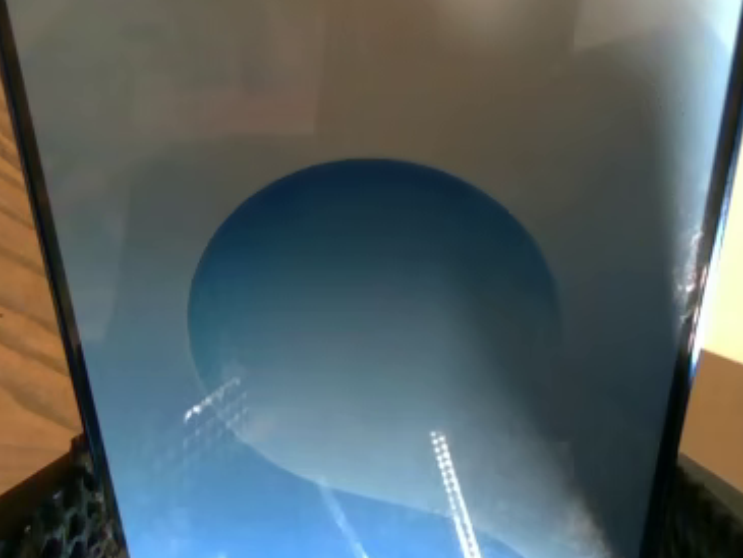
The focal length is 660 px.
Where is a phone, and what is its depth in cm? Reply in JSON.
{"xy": [375, 94], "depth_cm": 6.8}
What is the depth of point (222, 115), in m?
0.069
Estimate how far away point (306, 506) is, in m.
0.090
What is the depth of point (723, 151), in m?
0.067
